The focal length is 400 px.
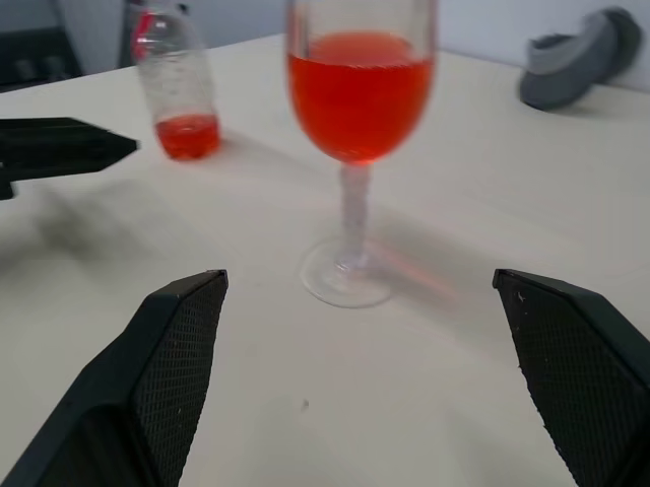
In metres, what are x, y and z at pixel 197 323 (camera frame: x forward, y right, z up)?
(0.081, -0.025, -0.016)

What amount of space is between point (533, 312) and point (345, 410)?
12.8 centimetres

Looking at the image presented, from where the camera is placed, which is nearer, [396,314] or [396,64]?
[396,64]

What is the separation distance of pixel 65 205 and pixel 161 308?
12.62 inches

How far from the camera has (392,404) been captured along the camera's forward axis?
0.192m

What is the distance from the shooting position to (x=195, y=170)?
0.380m

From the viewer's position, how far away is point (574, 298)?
0.074 meters

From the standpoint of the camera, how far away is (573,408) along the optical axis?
0.235 feet

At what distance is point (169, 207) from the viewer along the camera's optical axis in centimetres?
32.9

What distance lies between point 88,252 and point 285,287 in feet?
0.486

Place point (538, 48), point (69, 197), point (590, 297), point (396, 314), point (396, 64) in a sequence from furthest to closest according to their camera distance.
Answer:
point (538, 48) → point (69, 197) → point (396, 314) → point (396, 64) → point (590, 297)

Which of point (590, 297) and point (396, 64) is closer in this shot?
point (590, 297)

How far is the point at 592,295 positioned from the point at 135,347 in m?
0.083

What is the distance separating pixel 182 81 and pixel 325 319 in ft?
0.836

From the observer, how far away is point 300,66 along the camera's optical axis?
164mm

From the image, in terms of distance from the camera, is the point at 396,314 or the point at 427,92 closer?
the point at 427,92

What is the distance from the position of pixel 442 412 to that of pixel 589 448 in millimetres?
128

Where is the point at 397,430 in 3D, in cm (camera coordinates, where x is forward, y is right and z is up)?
(18.1, 3.6, -8.5)

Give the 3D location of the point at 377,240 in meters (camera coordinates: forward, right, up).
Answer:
(0.290, 0.042, 0.002)

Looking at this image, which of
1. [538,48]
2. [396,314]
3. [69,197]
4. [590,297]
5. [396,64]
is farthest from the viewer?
[538,48]

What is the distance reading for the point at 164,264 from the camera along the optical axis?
0.274 meters

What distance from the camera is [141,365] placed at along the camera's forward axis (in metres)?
0.060

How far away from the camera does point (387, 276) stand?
0.262 metres
